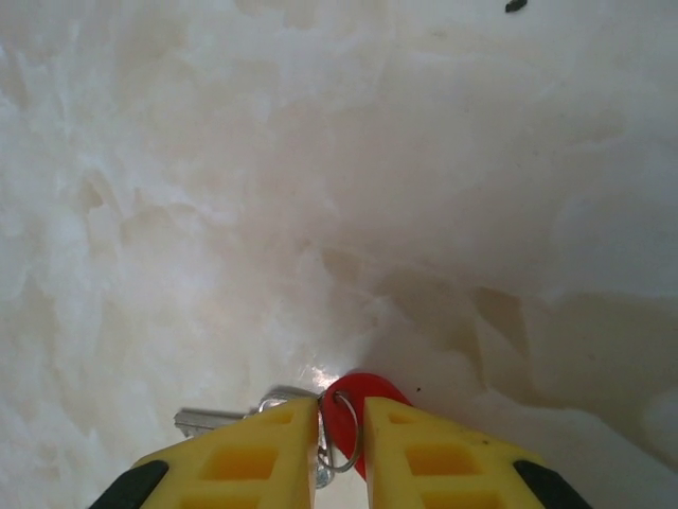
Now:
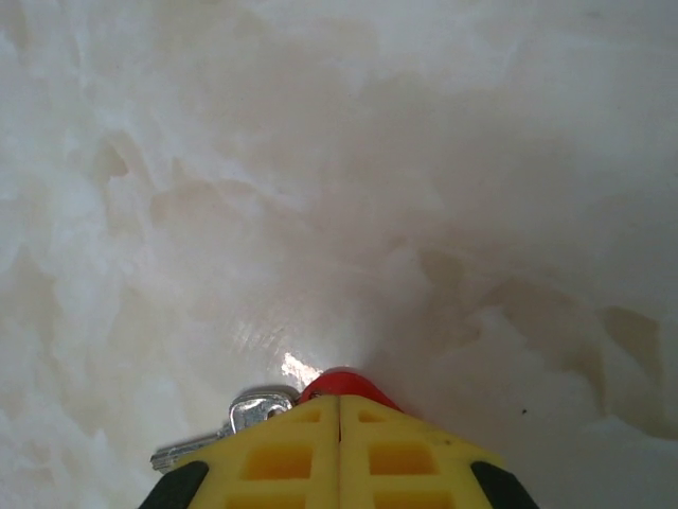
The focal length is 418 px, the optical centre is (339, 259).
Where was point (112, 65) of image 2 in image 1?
[87, 115]
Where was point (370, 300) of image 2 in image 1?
[288, 298]
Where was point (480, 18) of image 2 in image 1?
[352, 47]
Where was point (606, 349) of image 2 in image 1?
[479, 327]
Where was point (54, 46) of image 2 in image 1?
[45, 104]
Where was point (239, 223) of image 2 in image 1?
[186, 239]
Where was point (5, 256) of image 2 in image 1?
[17, 282]
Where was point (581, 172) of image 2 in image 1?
[442, 170]
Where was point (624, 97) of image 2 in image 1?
[470, 101]
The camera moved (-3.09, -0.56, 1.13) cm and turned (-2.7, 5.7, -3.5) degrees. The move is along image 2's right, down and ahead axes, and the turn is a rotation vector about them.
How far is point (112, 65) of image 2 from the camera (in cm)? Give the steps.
Match in image 1: (87, 115)
Lens distortion: small
Without the rotation = (87, 115) rotated by (2.7, -5.7, 3.5) degrees = (32, 64)
Disparity in x = 32 - 112 = -80 px
Pixels from centre = 32 - 339 = -307 px
Depth = (focal length · move right - pixels from centre · move ahead) / disparity = (418 · (-3.09) - (-307) · 1.13) / (-80) = (-1291.62 - (-346.91)) / (-80) = -944.71 / (-80) = 11.8 cm
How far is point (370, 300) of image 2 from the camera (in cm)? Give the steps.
Match in image 1: (288, 298)
Lens distortion: small
Without the rotation = (288, 298) rotated by (2.7, -5.7, 3.5) degrees = (244, 274)
Disparity in x = 244 - 370 = -126 px
Pixels from centre = 244 - 339 = -95 px
Depth = (focal length · move right - pixels from centre · move ahead) / disparity = (418 · (-3.09) - (-95) · 1.13) / (-126) = (-1291.62 - (-107.35)) / (-126) = -1184.27 / (-126) = 9.4 cm
